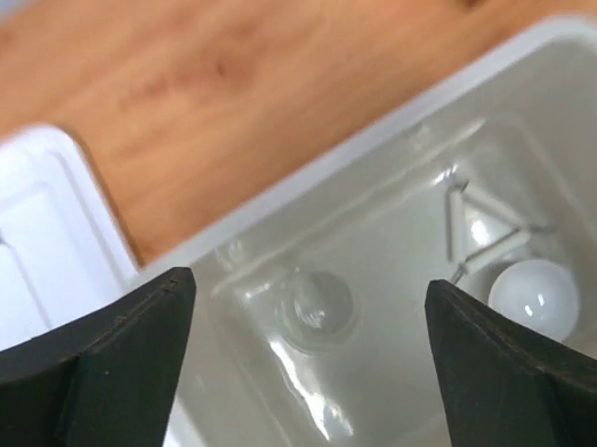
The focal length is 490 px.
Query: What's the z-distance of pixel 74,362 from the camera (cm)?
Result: around 7.9cm
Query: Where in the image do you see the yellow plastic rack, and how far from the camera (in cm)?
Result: I don't see the yellow plastic rack anywhere in the frame.
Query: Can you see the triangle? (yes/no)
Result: yes
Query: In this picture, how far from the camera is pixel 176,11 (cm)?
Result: around 40.1cm
